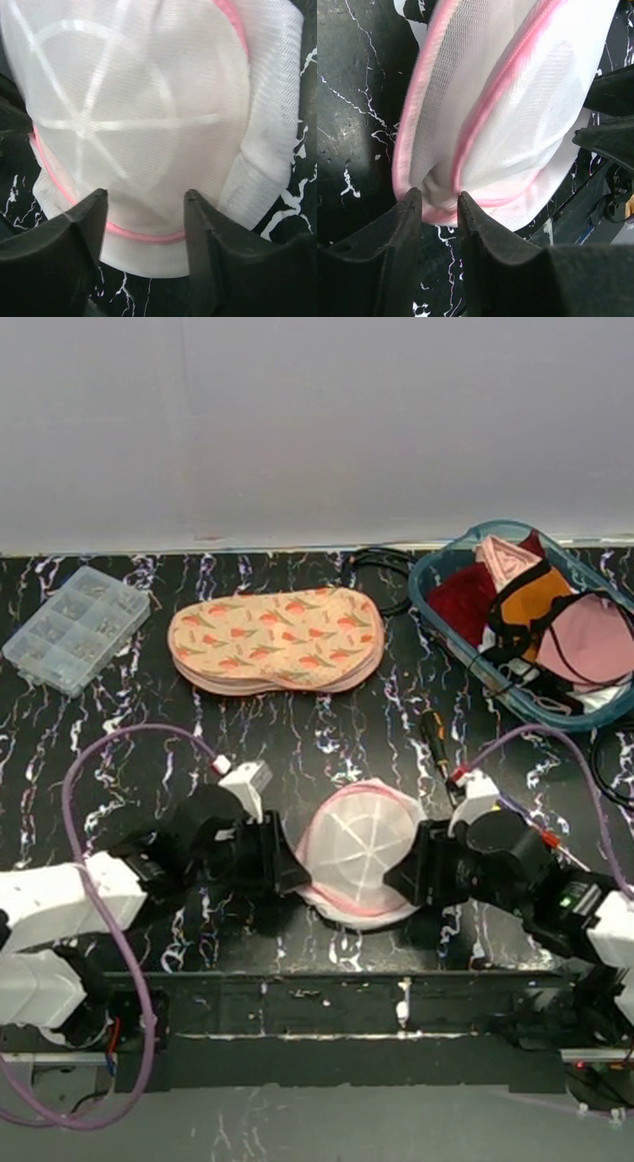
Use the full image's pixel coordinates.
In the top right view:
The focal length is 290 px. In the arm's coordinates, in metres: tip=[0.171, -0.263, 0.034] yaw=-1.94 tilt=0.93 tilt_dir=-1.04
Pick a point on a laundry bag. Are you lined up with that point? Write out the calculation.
Laundry bag: at (511, 112)
Where the gripper would land if lowered straight down: (433, 193)
Offset right in the picture: about 0.027 m
Offset up in the picture: about 0.043 m
Picture right, in the arm's axes = (cos(yaw), sin(yaw)) = (cos(-1.94), sin(-1.94)) = (-0.361, -0.933)
Picture up, in the arm's axes = (-sin(yaw), cos(yaw)) = (0.933, -0.361)
Move = offset right * picture right + offset up * picture up = 0.027 * (-0.361, -0.933) + 0.043 * (0.933, -0.361) = (0.030, -0.041) m
Goal = tip + move = (0.171, -0.263) + (0.030, -0.041) = (0.201, -0.304) m
Length of the move = sqrt(0.030^2 + (-0.041)^2) = 0.051 m
Lined up (within 0.02 m)? 0.051 >= 0.02, so no
